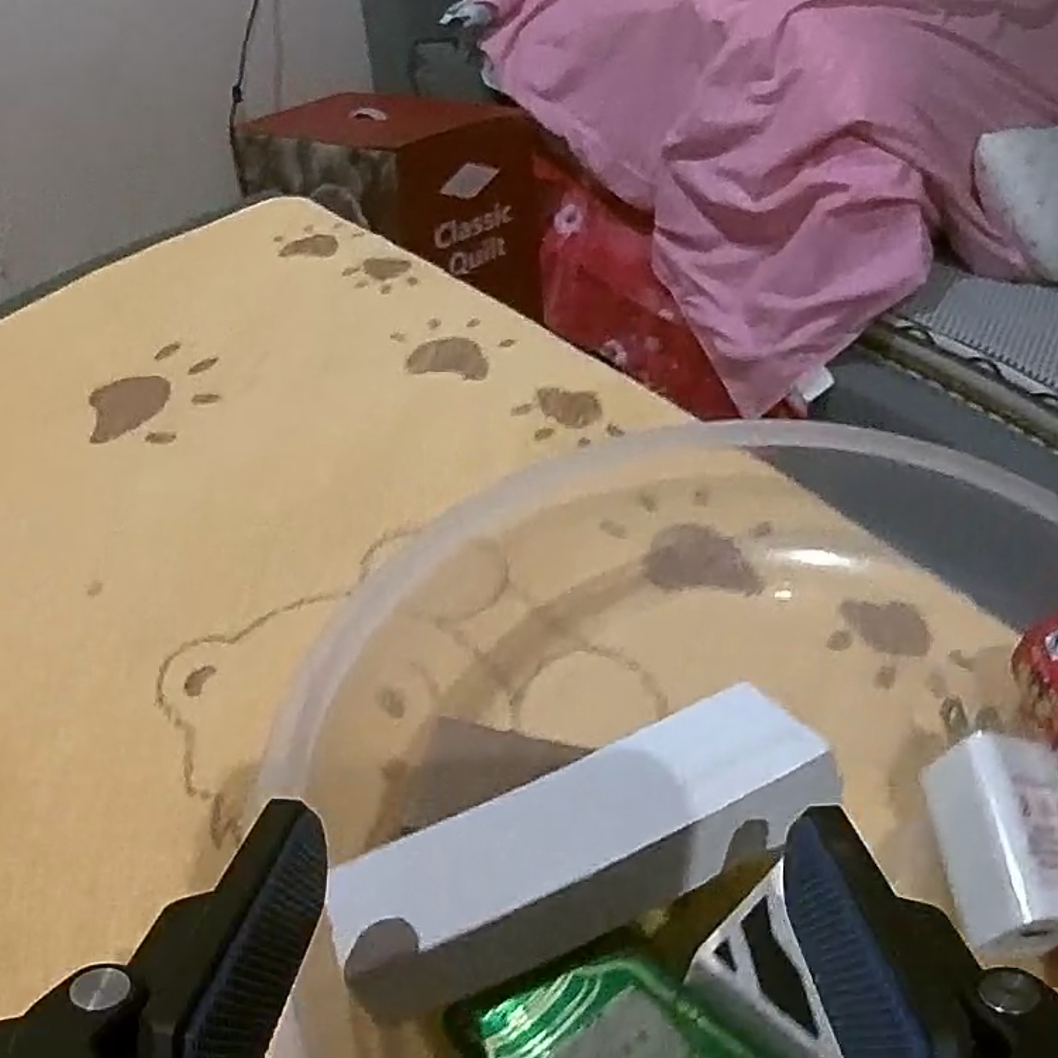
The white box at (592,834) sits 14.2 cm from the camera.
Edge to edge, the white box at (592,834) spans 3.0 cm.
